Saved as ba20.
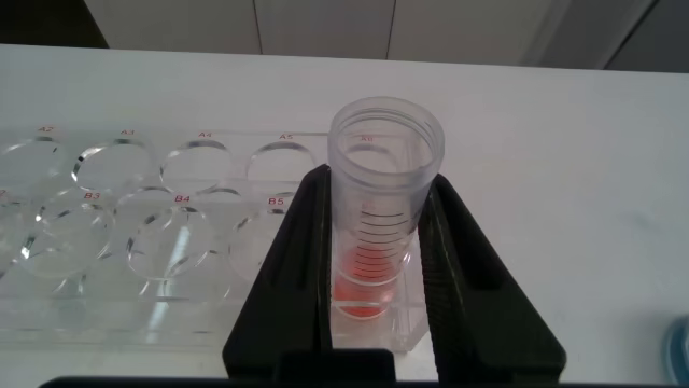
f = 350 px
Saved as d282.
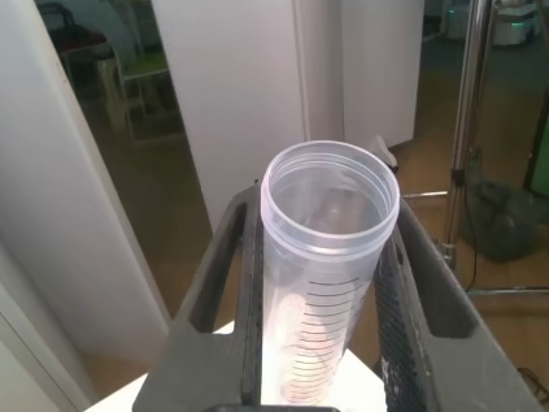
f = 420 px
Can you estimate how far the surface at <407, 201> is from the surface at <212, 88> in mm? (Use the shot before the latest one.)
220 mm or so.
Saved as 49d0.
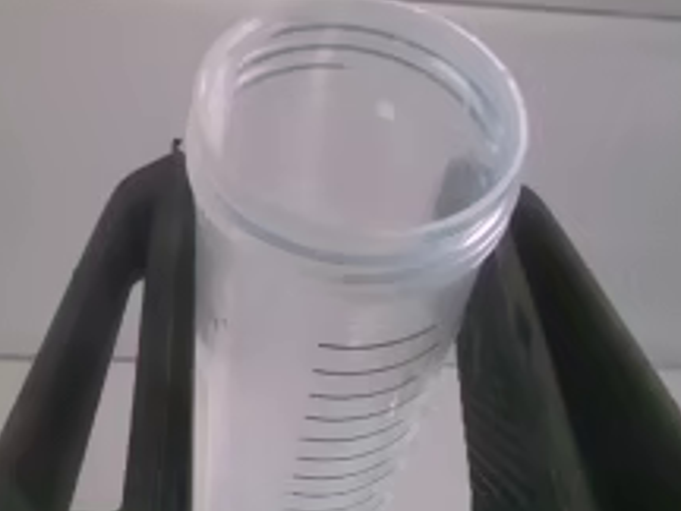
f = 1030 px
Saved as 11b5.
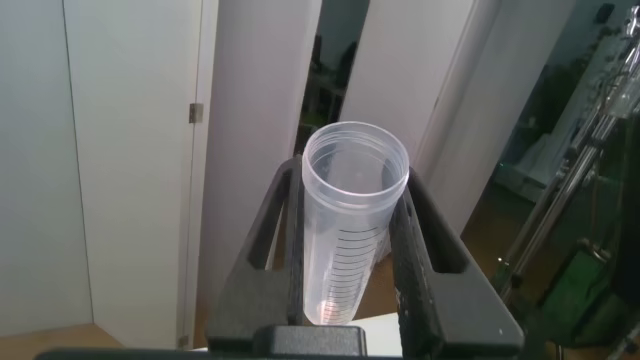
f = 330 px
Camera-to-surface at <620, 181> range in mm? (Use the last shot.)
It's about 1078 mm away.
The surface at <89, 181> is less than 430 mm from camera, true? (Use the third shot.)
No.
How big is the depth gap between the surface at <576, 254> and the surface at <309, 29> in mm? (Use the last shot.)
667 mm behind.
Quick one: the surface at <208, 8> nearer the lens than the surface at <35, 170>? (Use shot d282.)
No.
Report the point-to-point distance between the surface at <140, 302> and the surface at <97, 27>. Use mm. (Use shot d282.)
Roughly 3158 mm in a straight line.
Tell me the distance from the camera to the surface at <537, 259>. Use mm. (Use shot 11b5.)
Approximately 940 mm.
